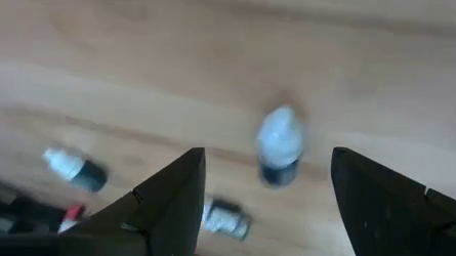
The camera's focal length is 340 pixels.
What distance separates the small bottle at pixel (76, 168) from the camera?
24.1 centimetres
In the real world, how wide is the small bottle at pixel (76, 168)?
1.9 centimetres
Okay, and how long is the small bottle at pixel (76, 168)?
4.8 centimetres
